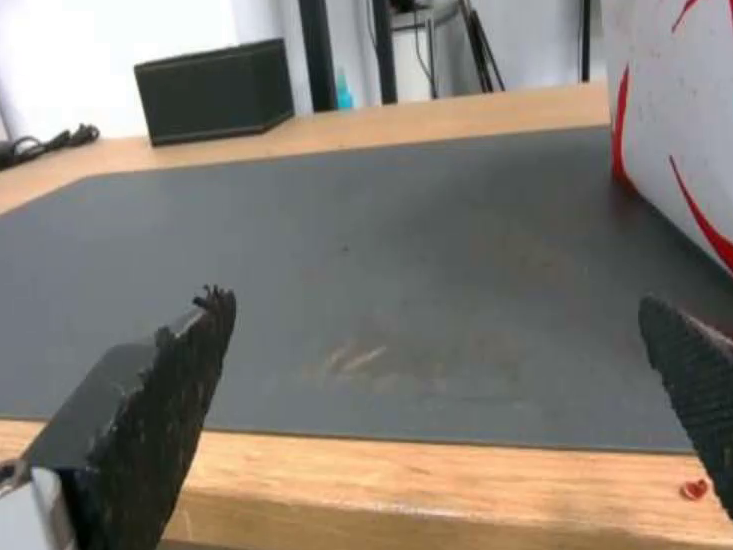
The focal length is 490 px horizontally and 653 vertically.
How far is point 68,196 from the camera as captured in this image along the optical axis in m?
0.61

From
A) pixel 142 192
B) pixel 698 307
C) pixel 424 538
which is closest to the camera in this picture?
pixel 424 538

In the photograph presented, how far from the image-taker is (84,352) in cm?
29.7

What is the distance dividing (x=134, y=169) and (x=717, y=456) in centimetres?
72.3

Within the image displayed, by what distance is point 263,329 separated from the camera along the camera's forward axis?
0.933 feet

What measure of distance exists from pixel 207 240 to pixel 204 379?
318 mm

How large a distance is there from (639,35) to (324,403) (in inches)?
8.26

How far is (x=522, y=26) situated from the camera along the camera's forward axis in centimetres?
278.9

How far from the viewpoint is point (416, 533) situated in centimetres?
17.7

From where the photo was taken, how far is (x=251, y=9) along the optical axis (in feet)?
2.96

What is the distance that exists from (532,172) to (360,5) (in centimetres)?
124.2

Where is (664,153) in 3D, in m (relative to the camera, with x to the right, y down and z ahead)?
(0.151, -0.046, 0.237)

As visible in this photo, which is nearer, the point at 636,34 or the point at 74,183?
the point at 636,34

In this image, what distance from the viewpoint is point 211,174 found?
0.59 metres

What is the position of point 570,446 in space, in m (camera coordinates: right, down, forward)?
(0.078, 0.049, 0.178)

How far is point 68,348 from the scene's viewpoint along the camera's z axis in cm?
30.7

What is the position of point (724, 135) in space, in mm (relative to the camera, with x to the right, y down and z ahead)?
(145, -43, 188)

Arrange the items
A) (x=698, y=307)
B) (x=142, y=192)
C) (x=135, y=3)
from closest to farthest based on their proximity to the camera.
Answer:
1. (x=698, y=307)
2. (x=142, y=192)
3. (x=135, y=3)

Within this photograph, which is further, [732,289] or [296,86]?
[296,86]

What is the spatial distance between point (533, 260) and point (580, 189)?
10.7 cm

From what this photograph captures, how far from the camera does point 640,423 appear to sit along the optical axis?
181 millimetres

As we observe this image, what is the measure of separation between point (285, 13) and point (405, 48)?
93.4 centimetres

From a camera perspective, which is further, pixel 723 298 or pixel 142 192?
pixel 142 192
